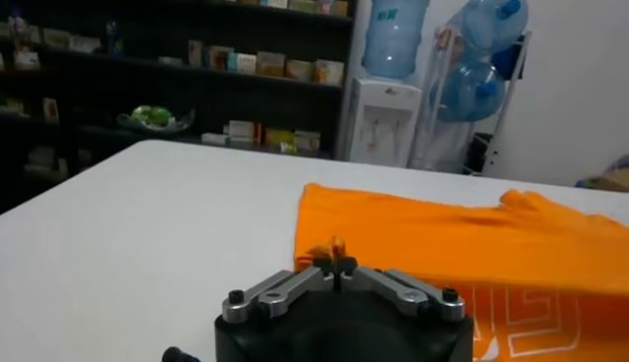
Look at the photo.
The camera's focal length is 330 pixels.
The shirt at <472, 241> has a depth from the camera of 39.1 centimetres.
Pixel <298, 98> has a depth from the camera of 186.8 centimetres.
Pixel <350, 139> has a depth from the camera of 164.0 centimetres.
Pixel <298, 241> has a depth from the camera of 34.5 centimetres.
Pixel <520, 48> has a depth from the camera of 145.9 centimetres.
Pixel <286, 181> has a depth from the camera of 50.8 centimetres.
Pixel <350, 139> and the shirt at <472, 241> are 128.5 centimetres apart.
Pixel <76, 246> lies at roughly 30.1 centimetres from the camera.
